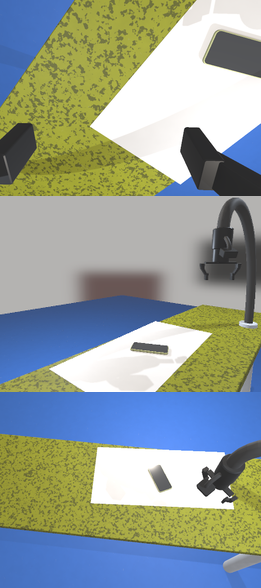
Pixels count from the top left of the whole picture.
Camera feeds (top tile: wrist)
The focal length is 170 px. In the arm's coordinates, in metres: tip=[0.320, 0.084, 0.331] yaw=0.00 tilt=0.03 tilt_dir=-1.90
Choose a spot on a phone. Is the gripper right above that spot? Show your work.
Phone: at (234, 53)
Where the gripper would land: (119, 52)
Offset right in the image ≈ 0.241 m
Offset up in the image ≈ 0.006 m
Image right, in the arm's axes = (cos(yaw), sin(yaw)) = (cos(0.00), sin(0.00)) = (1.000, 0.000)
Image up, in the arm's axes = (-sin(yaw), cos(yaw)) = (0.000, 1.000)
Move = offset right × image right + offset up × image up = 0.241 × (1.000, 0.000) + 0.006 × (0.000, 1.000) = (0.241, 0.006) m
Goal = tip + move = (0.320, 0.084) + (0.241, 0.006) = (0.561, 0.090) m
Distance to move = √(0.241² + 0.006²) = 0.241 m
Lined up (within 0.02 m)? 0.241 ≥ 0.02, so no
